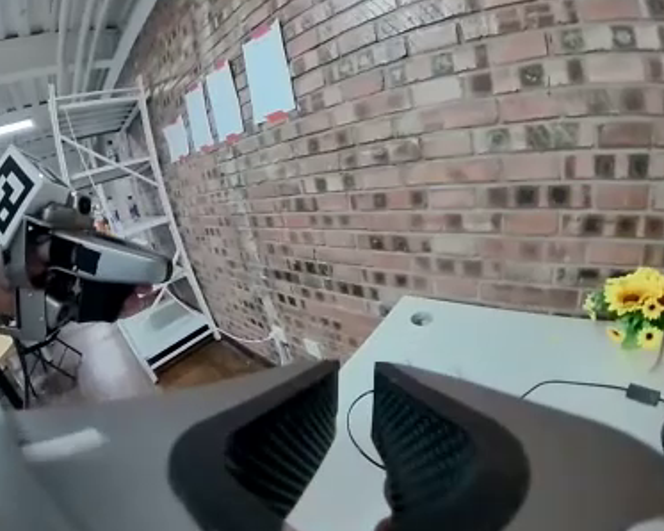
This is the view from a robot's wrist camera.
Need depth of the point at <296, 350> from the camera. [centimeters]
136.2 cm
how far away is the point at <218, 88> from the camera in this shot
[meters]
0.911 m
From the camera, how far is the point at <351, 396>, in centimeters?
49.2 cm
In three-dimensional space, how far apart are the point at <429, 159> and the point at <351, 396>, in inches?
20.9 in
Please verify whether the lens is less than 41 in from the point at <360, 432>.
yes
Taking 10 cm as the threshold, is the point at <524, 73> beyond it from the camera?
yes
